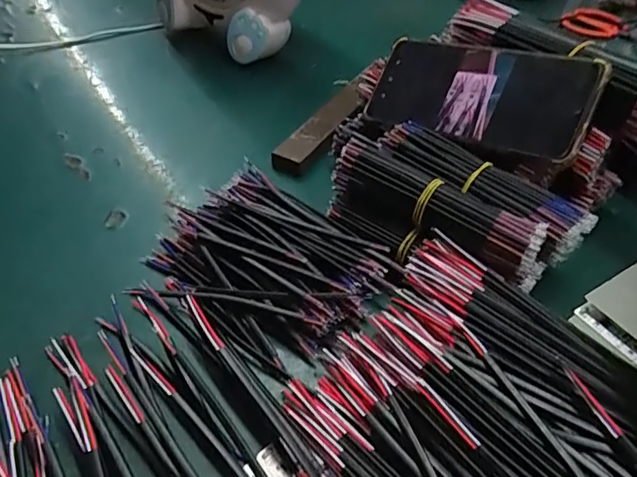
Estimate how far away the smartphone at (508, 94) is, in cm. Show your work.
Edge pixels: (374, 88), (593, 114)
True span parallel to the image plane ≈ 16.2 cm
Span in pixels = √((593 − 374)² + (114 − 88)²) = 221 px
Focal length ≈ 500 px
Depth = focal length × true span / span in pixels = 500 × 16.2 / 221 = 36.7 cm
